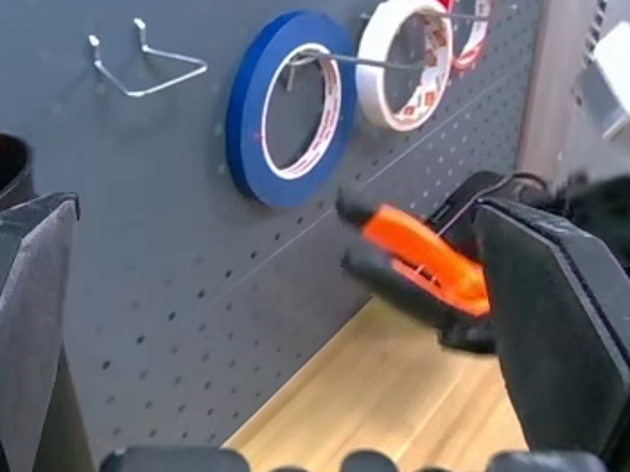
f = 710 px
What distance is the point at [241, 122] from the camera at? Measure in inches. 14.6 in
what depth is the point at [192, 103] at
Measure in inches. 13.8 in
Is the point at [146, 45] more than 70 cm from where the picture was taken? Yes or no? no
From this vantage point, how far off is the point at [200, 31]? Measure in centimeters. 33.9 cm
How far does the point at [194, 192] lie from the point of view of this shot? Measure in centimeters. 37.6 cm
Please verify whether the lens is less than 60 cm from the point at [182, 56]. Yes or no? yes
